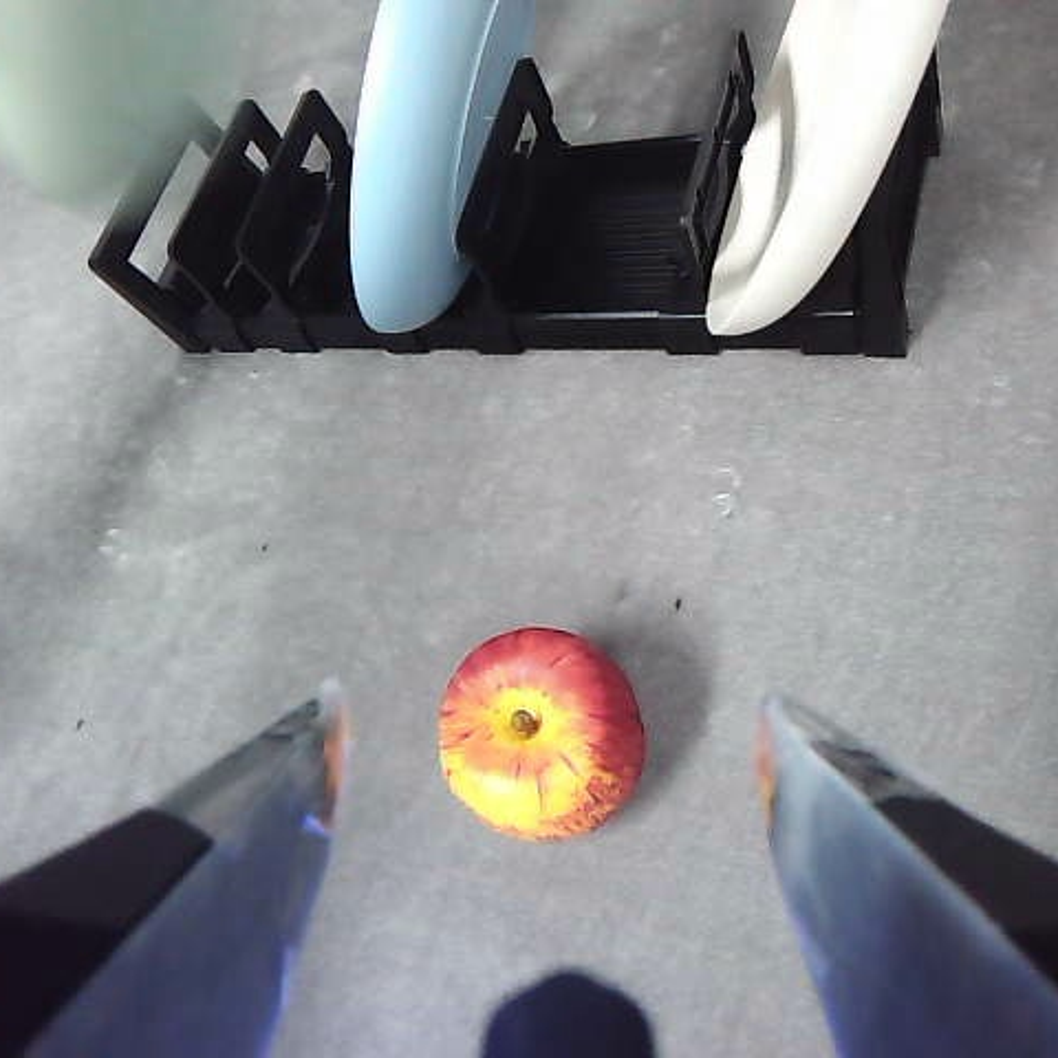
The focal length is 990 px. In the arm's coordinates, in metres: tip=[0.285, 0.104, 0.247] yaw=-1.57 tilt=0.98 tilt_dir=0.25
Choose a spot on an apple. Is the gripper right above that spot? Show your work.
Apple: at (541, 730)
Where the gripper would land: (796, 977)
Gap right in the picture ≈ -0.066 m
Gap up in the picture ≈ 0.068 m
Picture right, in the arm's axes = (cos(yaw), sin(yaw)) = (cos(-1.57), sin(-1.57)) = (0.001, -1.000)
Picture up, in the arm's axes = (-sin(yaw), cos(yaw)) = (1.000, 0.001)
Move = gap right * picture right + gap up * picture up = -0.066 * (0.001, -1.000) + 0.068 * (1.000, 0.001) = (0.068, 0.066) m
New position = tip + move = (0.285, 0.104) + (0.068, 0.066) = (0.353, 0.170) m
Distance to move = sqrt(0.068^2 + 0.066^2) = 0.095 m
Lined up (within 0.02 m)? 0.095 >= 0.02, so no
